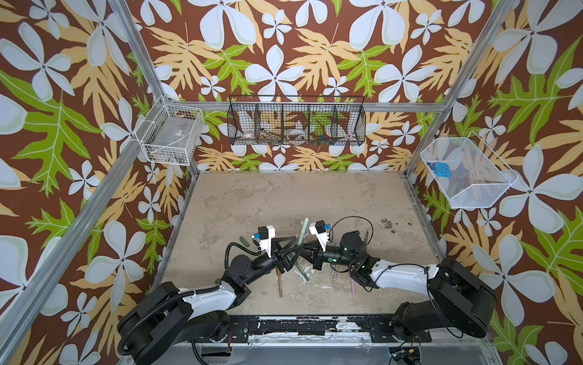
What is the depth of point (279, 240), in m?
0.730
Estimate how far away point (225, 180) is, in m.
1.225
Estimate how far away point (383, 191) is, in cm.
115.1
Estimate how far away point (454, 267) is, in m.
0.474
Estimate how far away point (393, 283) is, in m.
0.580
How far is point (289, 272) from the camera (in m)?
0.885
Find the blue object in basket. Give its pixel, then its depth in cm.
(441, 170), 86.7 cm
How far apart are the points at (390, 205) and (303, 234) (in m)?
0.583
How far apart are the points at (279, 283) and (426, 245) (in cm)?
64.6
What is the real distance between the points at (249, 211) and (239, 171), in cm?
30.3
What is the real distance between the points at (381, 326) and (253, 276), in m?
0.487
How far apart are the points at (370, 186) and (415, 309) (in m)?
0.668
